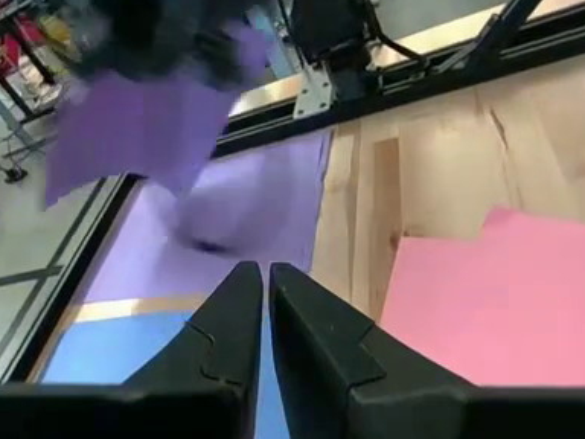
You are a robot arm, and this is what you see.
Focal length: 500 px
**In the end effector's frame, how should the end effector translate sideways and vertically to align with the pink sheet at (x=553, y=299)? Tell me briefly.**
It's 219 mm right and 125 mm down.

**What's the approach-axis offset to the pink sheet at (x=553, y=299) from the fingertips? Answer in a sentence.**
The remaining forward travel before the fingers are even with the pink sheet at (x=553, y=299) is 198 mm.

